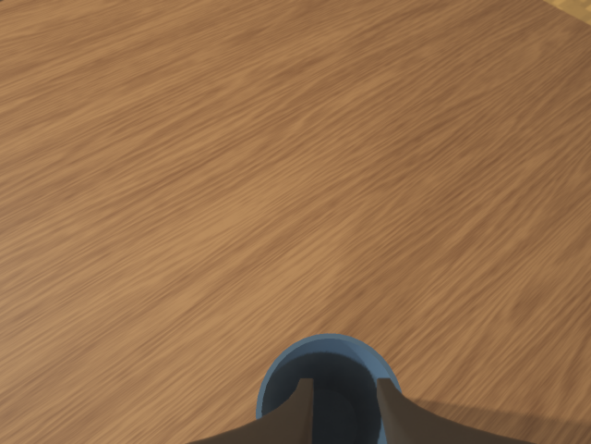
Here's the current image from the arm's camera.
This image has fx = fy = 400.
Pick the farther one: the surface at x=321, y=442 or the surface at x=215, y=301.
the surface at x=215, y=301
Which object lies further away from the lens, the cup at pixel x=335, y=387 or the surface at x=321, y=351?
the cup at pixel x=335, y=387
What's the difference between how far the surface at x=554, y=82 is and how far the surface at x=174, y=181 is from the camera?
6.8 centimetres
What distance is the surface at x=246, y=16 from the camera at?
58.3 centimetres
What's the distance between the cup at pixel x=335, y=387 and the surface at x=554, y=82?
47.8 centimetres
